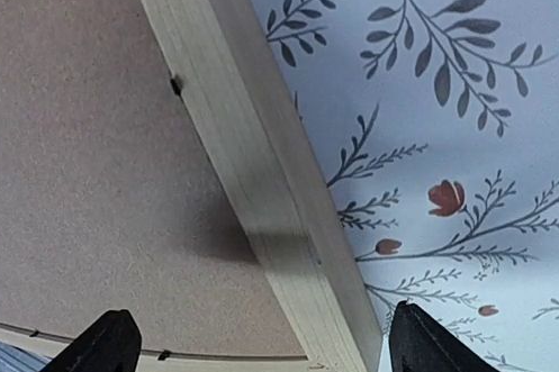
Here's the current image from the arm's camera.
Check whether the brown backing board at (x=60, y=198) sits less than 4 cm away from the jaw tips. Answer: No.
